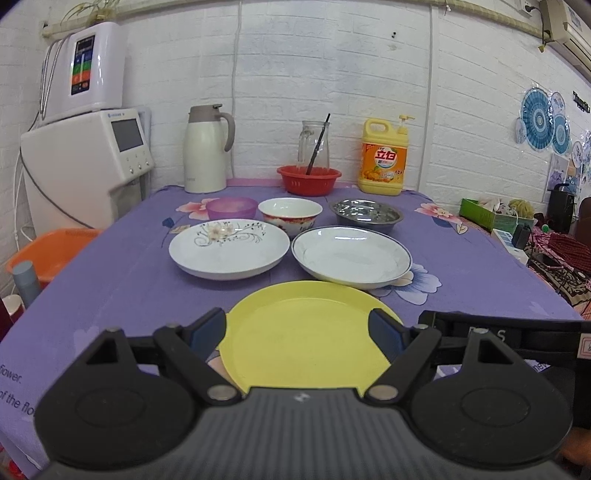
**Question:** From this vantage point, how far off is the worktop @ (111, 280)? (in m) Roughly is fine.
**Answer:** 0.31 meters

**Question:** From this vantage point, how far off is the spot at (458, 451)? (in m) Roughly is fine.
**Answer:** 0.04 meters

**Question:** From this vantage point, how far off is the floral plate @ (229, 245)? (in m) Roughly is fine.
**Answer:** 0.43 meters

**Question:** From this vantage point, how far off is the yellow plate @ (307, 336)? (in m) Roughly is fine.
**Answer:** 0.27 meters

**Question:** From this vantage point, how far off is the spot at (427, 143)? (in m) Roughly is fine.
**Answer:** 0.86 meters

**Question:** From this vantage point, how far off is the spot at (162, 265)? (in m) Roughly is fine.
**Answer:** 0.37 meters

